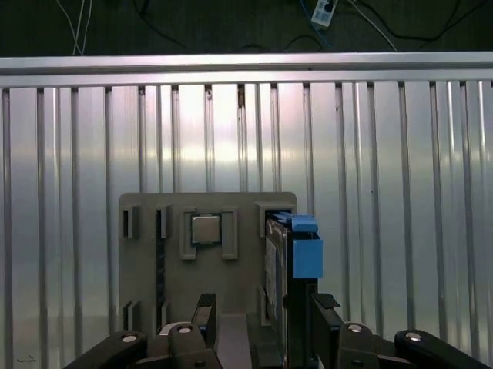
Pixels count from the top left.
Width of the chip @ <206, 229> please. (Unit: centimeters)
3.3 cm
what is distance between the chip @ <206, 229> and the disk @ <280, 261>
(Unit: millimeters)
136 mm
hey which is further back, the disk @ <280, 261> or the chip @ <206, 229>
the chip
